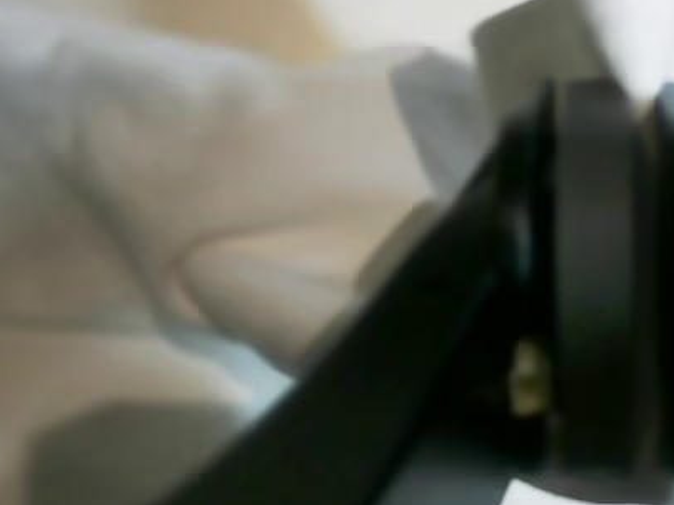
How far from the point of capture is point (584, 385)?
9.1 cm

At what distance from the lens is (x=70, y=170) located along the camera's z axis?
21.9 cm

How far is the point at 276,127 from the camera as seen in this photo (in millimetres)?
216

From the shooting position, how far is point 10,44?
22.1 centimetres

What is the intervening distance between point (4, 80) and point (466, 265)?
0.159 m

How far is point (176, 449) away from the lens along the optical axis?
0.731 feet

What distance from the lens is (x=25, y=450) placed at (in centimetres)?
22.3

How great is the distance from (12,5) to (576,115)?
157 millimetres

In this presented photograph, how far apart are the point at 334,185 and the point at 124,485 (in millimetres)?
79

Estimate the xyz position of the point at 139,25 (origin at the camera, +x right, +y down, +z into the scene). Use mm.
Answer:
(-41, -50, 221)

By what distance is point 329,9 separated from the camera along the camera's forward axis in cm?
22.2

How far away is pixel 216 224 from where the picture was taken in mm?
215

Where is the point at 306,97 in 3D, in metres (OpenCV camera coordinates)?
(-0.006, -0.035, 0.218)

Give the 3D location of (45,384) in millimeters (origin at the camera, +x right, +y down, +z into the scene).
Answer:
(-58, 27, 222)

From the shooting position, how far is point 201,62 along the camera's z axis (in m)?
0.219
